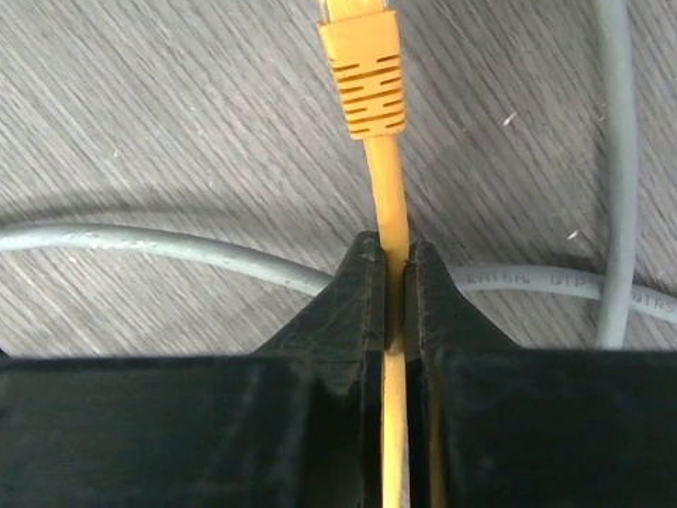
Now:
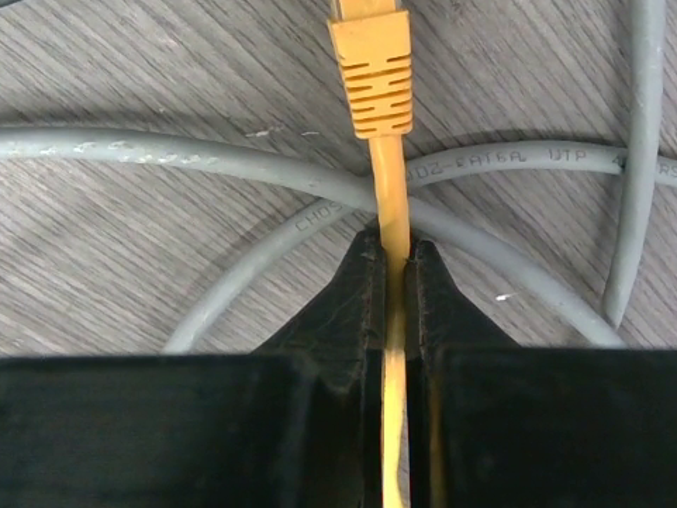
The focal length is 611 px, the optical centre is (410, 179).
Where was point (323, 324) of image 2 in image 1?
on the gripper
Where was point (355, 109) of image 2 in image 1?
moved
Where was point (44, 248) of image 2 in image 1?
hidden
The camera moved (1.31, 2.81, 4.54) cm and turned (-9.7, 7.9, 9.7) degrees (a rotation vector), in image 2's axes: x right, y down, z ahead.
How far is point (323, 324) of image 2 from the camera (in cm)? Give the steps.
Match in image 1: it moves with the camera, so can't triangulate
Depth ~ 8.8 cm
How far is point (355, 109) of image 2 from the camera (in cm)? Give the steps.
Match in image 1: it moved, so can't triangulate
Depth ~ 10.9 cm
